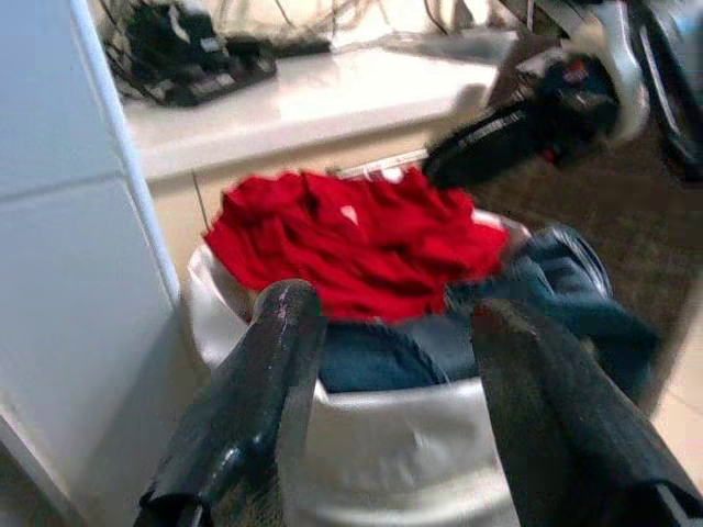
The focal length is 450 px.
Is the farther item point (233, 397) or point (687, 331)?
point (687, 331)

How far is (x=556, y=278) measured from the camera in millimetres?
361

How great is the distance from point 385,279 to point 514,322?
1.267ft

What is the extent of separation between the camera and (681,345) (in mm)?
422

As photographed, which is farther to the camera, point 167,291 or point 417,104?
point 417,104

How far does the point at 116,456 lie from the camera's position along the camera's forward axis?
0.40 m

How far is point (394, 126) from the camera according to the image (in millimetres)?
741

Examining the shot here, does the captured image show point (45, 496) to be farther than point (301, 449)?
Yes

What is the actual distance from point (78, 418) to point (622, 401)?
0.41m

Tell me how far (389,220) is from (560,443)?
44.7cm

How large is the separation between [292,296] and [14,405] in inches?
13.24

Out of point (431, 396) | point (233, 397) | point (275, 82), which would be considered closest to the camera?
point (233, 397)

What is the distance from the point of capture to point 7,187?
258 mm

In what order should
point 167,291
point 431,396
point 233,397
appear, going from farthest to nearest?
point 167,291 → point 431,396 → point 233,397

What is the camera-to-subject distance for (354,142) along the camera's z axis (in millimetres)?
712

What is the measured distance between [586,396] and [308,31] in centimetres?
138.0

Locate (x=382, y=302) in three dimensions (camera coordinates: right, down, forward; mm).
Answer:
(28, 41, 452)

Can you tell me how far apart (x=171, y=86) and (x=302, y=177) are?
0.45 meters

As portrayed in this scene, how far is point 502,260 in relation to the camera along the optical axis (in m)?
0.44

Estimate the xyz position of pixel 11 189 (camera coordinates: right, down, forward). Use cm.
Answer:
(-20.1, -4.3, 26.0)

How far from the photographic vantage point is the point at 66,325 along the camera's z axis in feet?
1.04

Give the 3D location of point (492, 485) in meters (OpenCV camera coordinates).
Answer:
(0.101, 0.165, 0.327)

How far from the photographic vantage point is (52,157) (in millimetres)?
265
